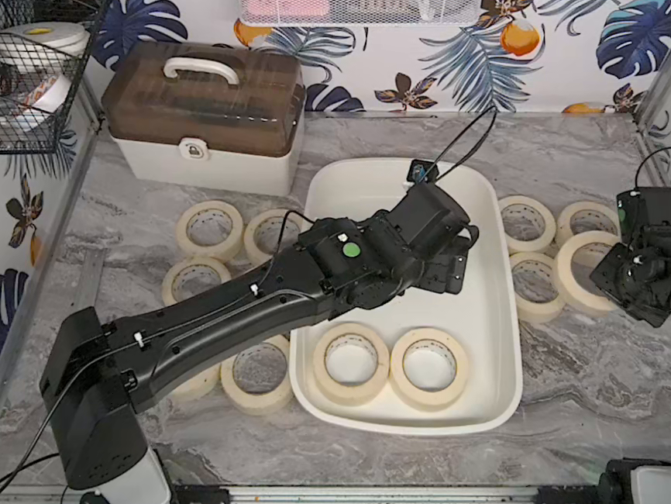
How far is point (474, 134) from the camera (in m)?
1.210
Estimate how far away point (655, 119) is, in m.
1.241
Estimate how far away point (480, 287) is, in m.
0.971
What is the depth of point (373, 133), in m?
1.212
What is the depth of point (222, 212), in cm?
104.3
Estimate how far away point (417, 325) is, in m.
0.934
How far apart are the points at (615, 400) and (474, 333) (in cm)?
22.3
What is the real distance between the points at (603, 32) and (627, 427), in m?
0.698
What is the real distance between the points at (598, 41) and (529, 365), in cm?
63.4
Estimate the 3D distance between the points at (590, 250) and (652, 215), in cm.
21.3
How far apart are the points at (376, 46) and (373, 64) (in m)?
0.048
